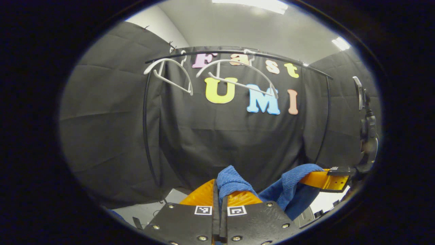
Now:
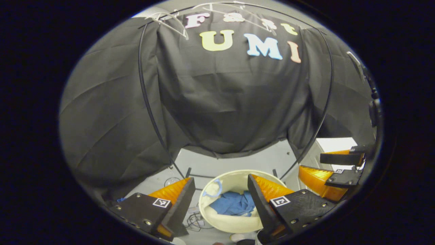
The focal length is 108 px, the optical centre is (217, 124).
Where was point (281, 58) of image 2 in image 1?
[279, 112]
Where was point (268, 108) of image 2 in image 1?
[260, 163]
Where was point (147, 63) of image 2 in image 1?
[151, 103]
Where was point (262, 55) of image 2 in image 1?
[261, 112]
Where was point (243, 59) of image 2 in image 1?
[242, 116]
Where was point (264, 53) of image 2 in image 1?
[263, 109]
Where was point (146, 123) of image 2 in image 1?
[143, 162]
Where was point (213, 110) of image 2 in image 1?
[207, 163]
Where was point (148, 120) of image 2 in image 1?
[145, 160]
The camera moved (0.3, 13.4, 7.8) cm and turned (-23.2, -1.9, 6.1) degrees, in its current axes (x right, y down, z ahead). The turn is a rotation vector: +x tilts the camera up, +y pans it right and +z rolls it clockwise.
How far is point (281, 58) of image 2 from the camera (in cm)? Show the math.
In image 1: (279, 112)
Lens distortion: too large to triangulate
Depth by eye ≈ 61.9 cm
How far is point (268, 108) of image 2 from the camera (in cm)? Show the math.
In image 1: (260, 163)
Lens distortion: too large to triangulate
Depth by eye ≈ 81.9 cm
